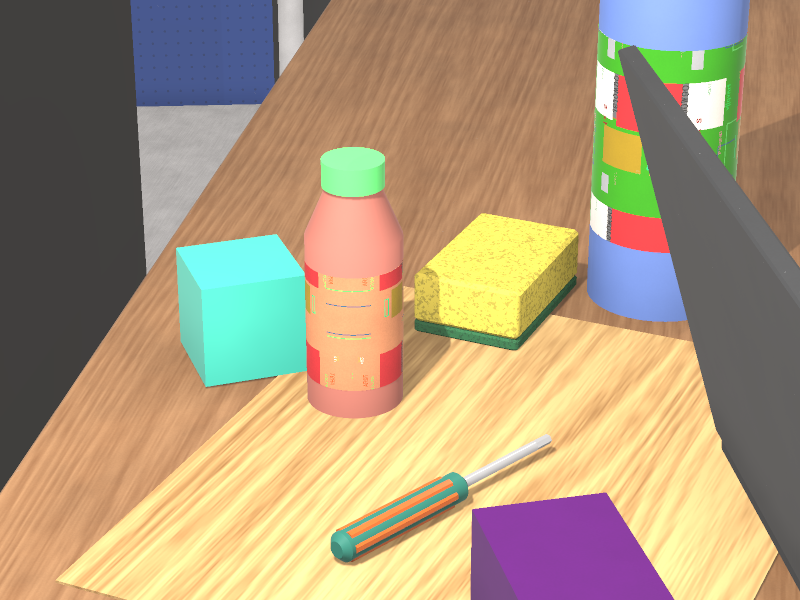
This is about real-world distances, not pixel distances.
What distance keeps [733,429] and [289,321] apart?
23.7 centimetres

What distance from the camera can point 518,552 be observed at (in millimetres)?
760

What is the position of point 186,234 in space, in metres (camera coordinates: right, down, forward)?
(-0.124, -0.038, 1.166)

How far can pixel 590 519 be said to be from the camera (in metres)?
0.782

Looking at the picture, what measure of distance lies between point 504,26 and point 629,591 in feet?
2.768

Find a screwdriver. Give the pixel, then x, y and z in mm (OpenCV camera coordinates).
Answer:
[416, 508], at (7, 90, 868)

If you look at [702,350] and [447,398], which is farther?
[447,398]

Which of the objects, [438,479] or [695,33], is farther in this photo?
[695,33]

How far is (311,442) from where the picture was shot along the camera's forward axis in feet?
3.097

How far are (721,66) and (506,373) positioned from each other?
18.8 cm

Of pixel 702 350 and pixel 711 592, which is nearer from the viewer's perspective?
pixel 711 592

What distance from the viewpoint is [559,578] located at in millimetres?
744

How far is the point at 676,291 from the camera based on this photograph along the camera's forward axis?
1.056 metres

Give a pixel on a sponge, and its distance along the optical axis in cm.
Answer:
(496, 281), 102.7 cm

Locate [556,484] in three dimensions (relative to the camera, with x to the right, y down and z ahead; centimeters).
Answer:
(7.1, 8.4, 91.0)

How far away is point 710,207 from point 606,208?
315mm

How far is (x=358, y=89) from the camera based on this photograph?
4.566ft

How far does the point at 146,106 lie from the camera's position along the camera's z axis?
4015mm

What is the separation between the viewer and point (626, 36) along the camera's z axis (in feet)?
3.302
